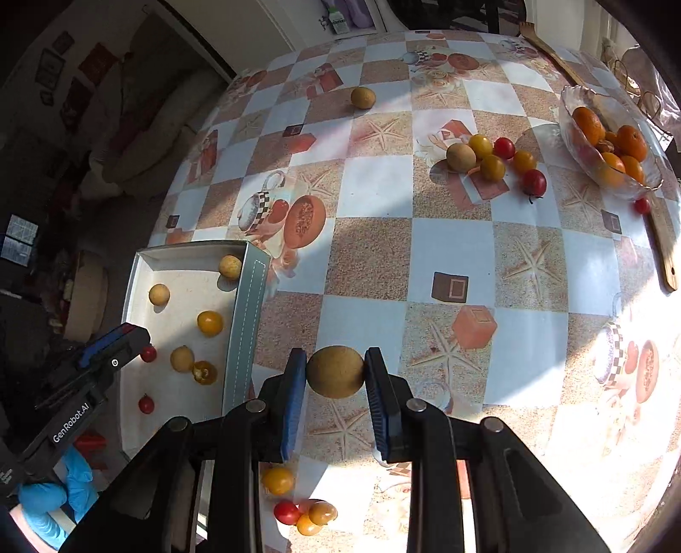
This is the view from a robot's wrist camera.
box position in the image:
(247,315)
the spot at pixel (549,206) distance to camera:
149 mm
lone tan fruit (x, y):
(363,97)
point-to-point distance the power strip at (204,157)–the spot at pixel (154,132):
Not in the image
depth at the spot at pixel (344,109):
247 mm
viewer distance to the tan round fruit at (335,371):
111 mm
